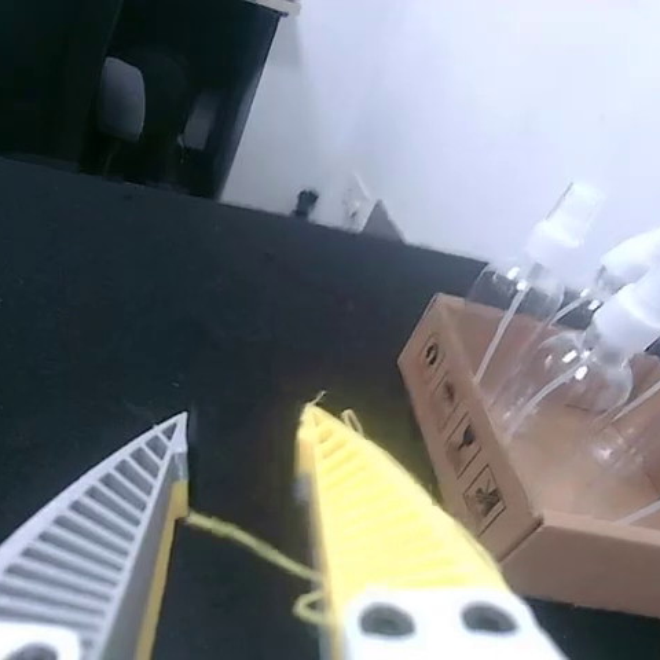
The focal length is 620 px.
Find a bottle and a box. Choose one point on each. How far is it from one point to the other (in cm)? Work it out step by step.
Bottle: at (523, 288), depth ≈ 30.5 cm
Box: at (557, 556), depth ≈ 25.0 cm
Difference across the image ≈ 11.0 cm
Depth difference = 30.5 - 25.0 = 5.5 cm
Distance = √(difference across the image² + depth difference²) = √(11.0² + 5.5²) = 12.3 cm
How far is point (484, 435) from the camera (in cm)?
28.8
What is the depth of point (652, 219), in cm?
81.6
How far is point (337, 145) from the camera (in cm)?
175.9
